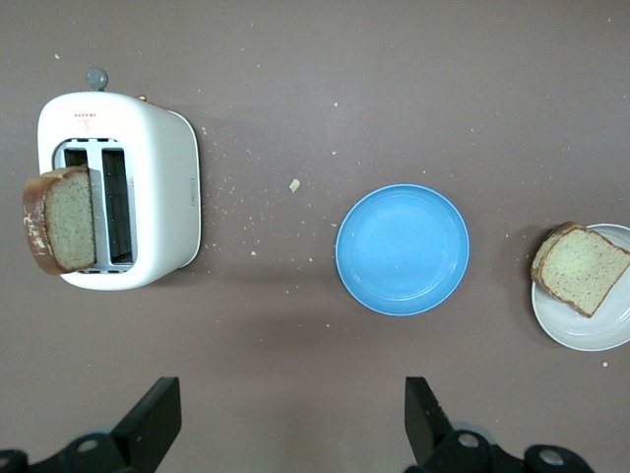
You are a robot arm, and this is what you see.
[request] Lining up with the toaster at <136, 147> — what's the left/right and up/down move for the gripper?
[reply] 18.7 cm left, then 14.1 cm up
[request] Gripper needs to face the blue plate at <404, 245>. What's the shift across and up/down?
[reply] 14.0 cm right, then 1.8 cm up
[request] Looking through the wrist camera, do I go up or down to face the slice at <57, 196> head-on?
[reply] up
[request] What lateral correction lines the TCP up with the slice at <57, 196>?
[reply] 24.3 cm left
